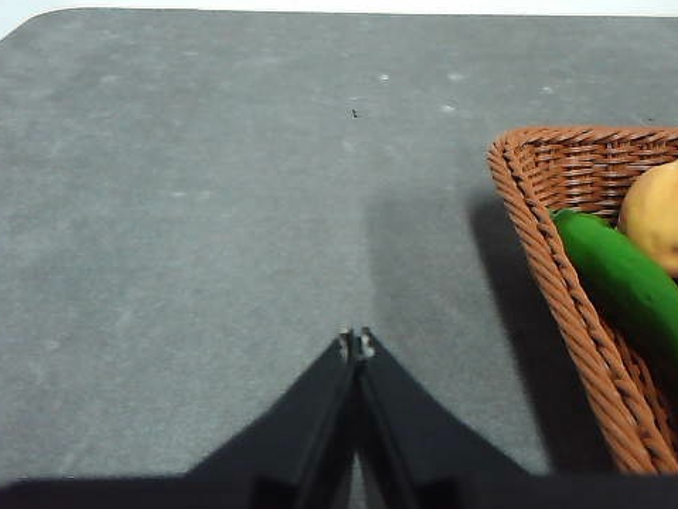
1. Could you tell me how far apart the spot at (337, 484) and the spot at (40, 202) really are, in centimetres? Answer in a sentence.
Taking depth into account, the spot at (337, 484) and the spot at (40, 202) are 34.4 centimetres apart.
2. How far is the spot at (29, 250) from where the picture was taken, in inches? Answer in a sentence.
The spot at (29, 250) has a depth from the camera of 13.8 inches.
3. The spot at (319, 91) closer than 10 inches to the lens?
no
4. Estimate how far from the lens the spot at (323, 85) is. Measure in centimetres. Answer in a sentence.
The depth of the spot at (323, 85) is 53.9 centimetres.
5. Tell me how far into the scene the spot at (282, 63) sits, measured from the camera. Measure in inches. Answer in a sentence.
Seen from the camera, the spot at (282, 63) lies at a depth of 22.9 inches.
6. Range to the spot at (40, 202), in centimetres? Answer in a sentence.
The spot at (40, 202) has a depth from the camera of 38.9 centimetres.
